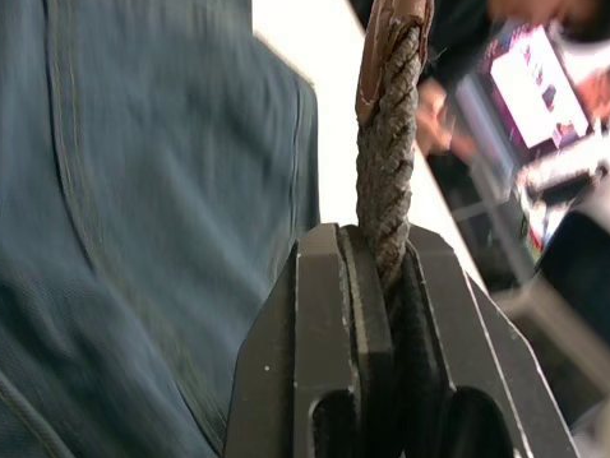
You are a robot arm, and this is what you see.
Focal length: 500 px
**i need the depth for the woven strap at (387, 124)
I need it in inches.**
Looks like 3.0 in.

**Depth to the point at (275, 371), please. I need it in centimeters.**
Roughly 6.0 cm from the viewpoint.

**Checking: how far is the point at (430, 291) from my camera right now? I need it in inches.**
That's 2.6 in.

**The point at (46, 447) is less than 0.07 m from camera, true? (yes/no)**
no

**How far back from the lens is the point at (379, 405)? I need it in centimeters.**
6.3 cm from the camera.

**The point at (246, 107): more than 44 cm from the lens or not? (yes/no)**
no

